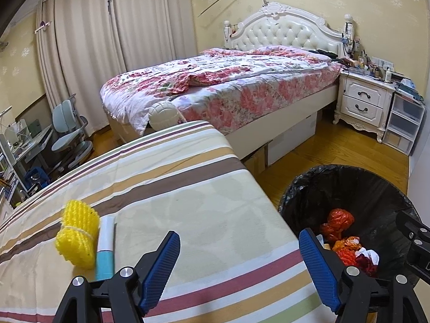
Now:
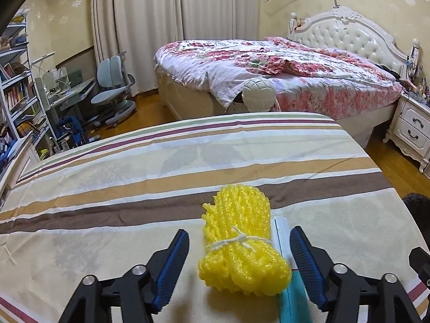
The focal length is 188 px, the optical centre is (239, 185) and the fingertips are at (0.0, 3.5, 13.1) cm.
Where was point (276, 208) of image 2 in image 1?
[113, 212]
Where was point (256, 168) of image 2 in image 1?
[114, 186]
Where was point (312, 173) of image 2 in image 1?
[150, 179]
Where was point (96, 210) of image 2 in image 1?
[39, 234]
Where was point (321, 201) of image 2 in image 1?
[145, 201]
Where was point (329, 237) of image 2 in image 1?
[141, 227]
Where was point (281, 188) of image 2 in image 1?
[123, 197]
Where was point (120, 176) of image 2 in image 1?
[51, 211]
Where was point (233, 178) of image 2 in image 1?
[99, 197]
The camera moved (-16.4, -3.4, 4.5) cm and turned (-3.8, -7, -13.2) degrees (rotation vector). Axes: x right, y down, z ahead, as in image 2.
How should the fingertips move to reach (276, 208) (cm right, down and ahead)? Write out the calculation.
In image 1: (113, 212)
Lens distortion: too large to triangulate
Depth by eye ≈ 16.6 cm
Right of the camera = (x - centre x) × depth / focal length = (276 - 239) × 16.6 / 188 = 3.3 cm
Down from the camera = (y - centre y) × depth / focal length = (208 - 185) × 16.6 / 188 = 2.0 cm
Offset = (right, down, depth) - fingertips = (3.3, 2.0, 16.6) - (0.0, 3.5, 13.1) = (3.3, -1.5, 3.5) cm
Between the fingers? no
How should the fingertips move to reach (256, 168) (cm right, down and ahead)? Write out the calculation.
In image 1: (114, 186)
Lens distortion: too large to triangulate
Depth by eye ≈ 20.3 cm
Right of the camera = (x - centre x) × depth / focal length = (256 - 239) × 20.3 / 188 = 1.8 cm
Down from the camera = (y - centre y) × depth / focal length = (168 - 185) × 20.3 / 188 = -1.8 cm
Offset = (right, down, depth) - fingertips = (1.8, -1.8, 20.3) - (0.0, 3.5, 13.1) = (1.8, -5.3, 7.2) cm
Between the fingers? no
